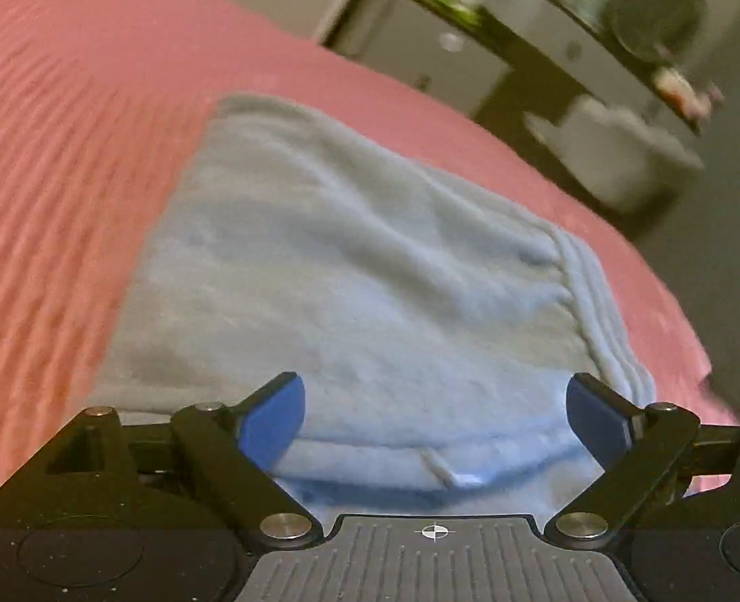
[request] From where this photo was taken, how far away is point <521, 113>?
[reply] About 154.5 centimeters
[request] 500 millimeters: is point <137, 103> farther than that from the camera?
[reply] No
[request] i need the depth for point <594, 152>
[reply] About 137.8 centimeters
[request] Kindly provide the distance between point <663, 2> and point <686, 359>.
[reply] About 175.0 centimeters
